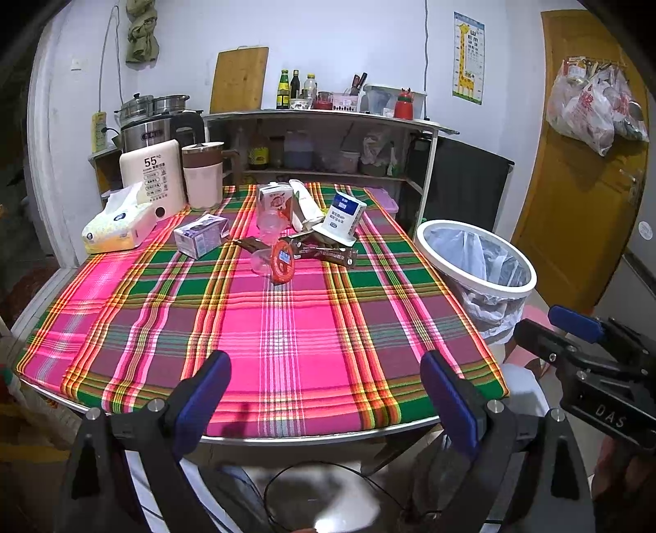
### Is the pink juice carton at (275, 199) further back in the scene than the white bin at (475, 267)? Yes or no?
no

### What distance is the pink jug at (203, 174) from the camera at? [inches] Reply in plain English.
Depth: 16.4 inches.

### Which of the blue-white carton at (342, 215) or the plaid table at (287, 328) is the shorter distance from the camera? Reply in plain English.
Closer: the plaid table

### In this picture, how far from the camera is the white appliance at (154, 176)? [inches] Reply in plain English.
14.7 inches, roughly.

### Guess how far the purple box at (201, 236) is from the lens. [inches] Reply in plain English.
About 12.2 inches.

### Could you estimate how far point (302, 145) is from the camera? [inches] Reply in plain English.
46.1 inches.

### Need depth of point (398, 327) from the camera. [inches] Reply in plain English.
About 9.5 inches from the camera.

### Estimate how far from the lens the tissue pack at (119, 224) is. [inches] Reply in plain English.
Estimated at 11.9 inches.

